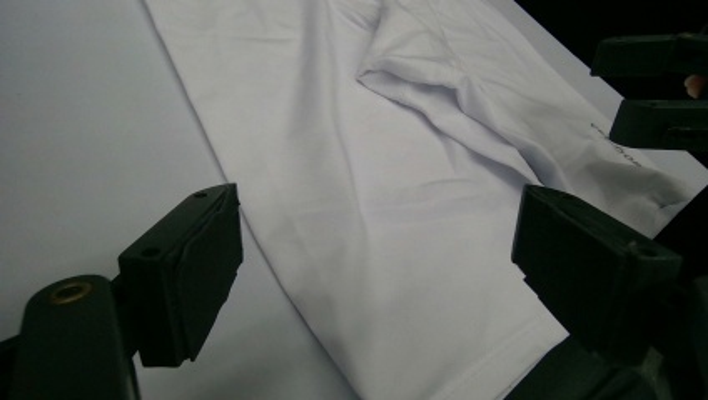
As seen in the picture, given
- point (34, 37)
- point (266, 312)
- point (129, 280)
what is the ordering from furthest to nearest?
point (34, 37) → point (266, 312) → point (129, 280)

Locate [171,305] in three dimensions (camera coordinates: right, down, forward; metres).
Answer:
(-0.031, 0.018, 0.061)

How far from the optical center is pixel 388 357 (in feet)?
0.45

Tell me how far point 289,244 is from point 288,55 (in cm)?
12.9

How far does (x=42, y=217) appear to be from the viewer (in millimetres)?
119

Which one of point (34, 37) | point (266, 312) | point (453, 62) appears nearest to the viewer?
point (266, 312)

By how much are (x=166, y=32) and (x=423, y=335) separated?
7.80 inches

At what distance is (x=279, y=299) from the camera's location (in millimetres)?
134

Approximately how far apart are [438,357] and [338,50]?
198 mm

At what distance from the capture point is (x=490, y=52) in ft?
1.14

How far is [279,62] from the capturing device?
0.21 meters

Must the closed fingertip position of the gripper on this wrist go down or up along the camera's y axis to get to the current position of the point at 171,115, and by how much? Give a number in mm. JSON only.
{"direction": "up", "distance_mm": 45}

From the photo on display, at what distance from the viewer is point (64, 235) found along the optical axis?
0.12 metres

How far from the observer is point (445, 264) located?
0.570ft

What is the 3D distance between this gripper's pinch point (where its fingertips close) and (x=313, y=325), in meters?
0.05

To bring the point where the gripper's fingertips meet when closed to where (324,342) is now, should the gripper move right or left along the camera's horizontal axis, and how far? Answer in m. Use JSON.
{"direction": "left", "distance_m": 0.020}

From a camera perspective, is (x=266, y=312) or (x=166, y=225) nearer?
(x=166, y=225)

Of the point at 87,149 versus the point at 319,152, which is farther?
the point at 319,152

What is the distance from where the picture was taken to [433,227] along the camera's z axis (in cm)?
18.5

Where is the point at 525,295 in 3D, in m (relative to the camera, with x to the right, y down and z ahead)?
(0.087, 0.049, 0.183)

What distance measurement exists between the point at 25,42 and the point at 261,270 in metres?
0.14

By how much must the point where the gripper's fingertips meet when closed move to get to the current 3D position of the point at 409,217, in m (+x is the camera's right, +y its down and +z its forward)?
(0.019, 0.001, 0.069)

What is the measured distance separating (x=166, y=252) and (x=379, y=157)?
149 mm

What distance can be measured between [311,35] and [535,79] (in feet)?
0.77

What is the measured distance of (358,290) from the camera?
0.15m

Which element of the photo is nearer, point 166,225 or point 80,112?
point 166,225

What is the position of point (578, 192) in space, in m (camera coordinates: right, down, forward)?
(0.163, -0.006, 0.261)
